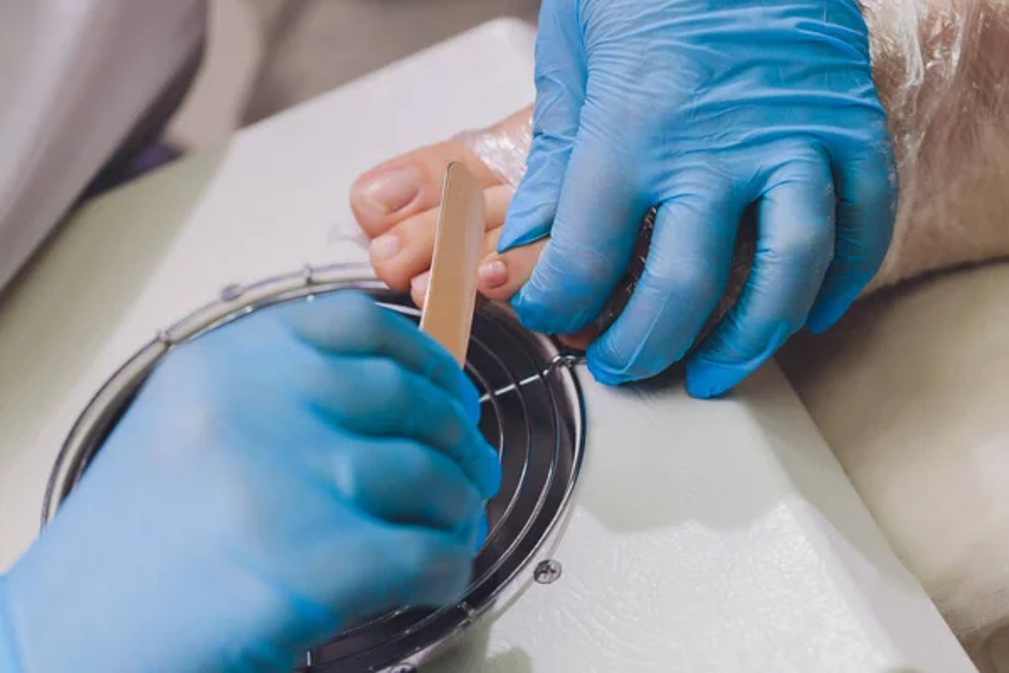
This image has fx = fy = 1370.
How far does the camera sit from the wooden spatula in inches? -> 18 inches
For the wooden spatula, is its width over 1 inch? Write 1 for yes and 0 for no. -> 0
